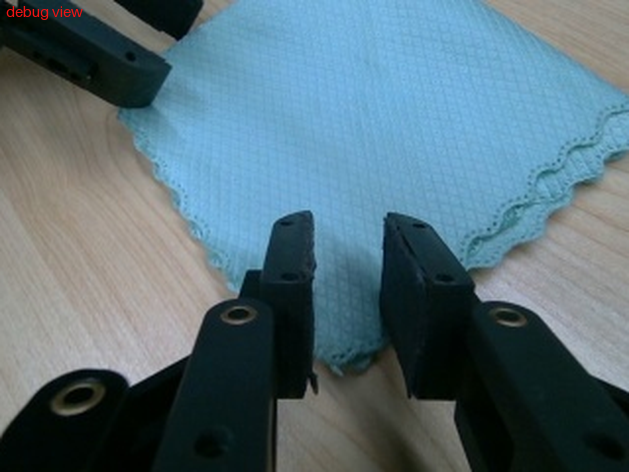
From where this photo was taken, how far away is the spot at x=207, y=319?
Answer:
The camera is 2.6 inches from the spot at x=207, y=319.
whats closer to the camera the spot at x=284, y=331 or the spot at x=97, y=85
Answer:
Going with the spot at x=284, y=331.
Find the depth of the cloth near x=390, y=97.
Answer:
I'd say 5.2 inches.
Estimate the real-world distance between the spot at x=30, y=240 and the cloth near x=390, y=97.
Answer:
My estimate is 4.8 inches.
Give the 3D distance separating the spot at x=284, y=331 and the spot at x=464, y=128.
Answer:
Close to 3.3 inches.
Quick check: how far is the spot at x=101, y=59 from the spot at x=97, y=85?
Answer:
roughly 0.5 inches
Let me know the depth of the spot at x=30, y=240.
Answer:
The spot at x=30, y=240 sits about 5.4 inches away.
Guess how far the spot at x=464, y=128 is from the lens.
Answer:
4.9 inches, roughly.
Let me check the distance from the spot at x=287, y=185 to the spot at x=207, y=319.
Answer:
It comes to 2.4 inches.
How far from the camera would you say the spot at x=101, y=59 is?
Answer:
Roughly 4.9 inches.
